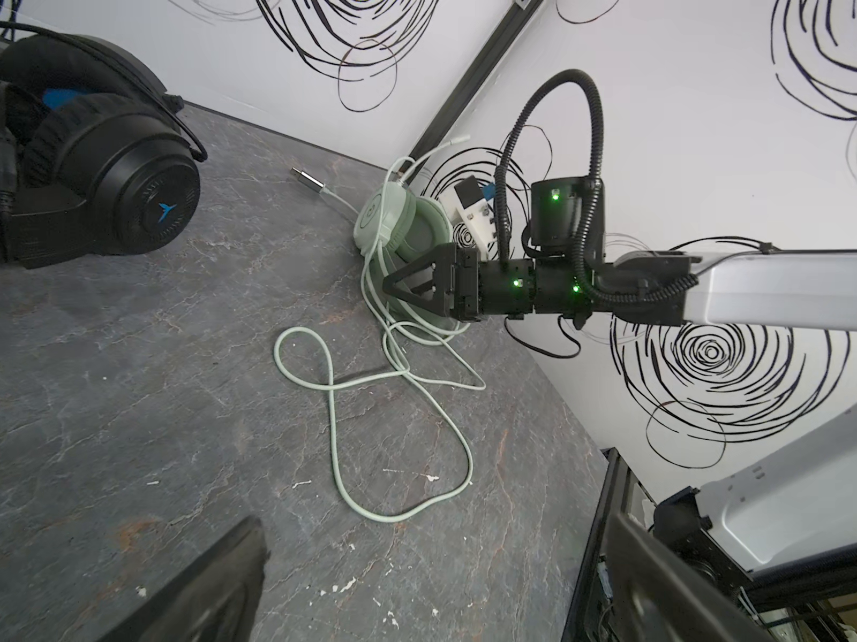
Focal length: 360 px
The three-part move needed to put the fingertips on the black headphones at [75, 175] is 214 mm left, 67 mm up and 171 mm forward.
